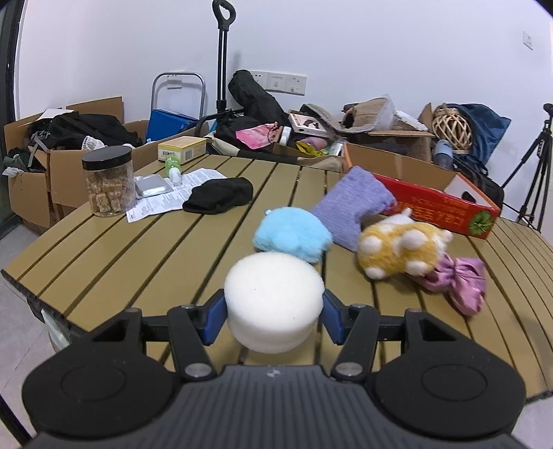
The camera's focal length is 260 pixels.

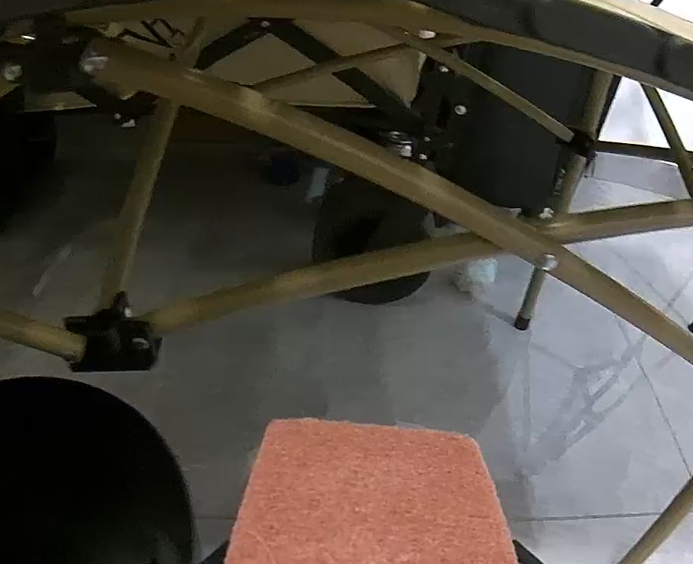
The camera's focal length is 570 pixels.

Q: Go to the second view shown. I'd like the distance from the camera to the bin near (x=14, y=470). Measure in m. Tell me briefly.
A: Close to 0.318m.
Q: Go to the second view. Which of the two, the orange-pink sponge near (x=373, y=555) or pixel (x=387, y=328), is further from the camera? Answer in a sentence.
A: Pixel (x=387, y=328) is more distant.
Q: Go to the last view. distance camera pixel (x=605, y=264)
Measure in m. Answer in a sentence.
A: It's 1.005m away.
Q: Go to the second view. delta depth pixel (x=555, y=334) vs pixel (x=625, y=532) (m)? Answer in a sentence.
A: Pixel (x=555, y=334) is 0.270m farther back.
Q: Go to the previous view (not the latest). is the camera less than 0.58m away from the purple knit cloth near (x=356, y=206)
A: Yes
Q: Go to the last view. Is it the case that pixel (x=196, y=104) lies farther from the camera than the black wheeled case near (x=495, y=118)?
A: No
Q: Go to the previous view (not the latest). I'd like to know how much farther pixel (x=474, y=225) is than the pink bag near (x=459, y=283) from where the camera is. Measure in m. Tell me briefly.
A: Estimated 0.159m.
